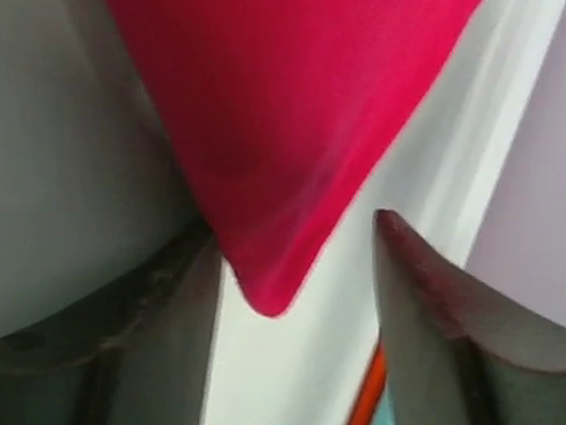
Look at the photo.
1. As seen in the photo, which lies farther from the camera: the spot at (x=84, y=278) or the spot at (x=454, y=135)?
the spot at (x=454, y=135)
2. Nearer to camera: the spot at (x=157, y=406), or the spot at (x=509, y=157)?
the spot at (x=157, y=406)
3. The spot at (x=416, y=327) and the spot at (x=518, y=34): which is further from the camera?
the spot at (x=518, y=34)
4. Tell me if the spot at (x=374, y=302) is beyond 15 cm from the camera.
yes
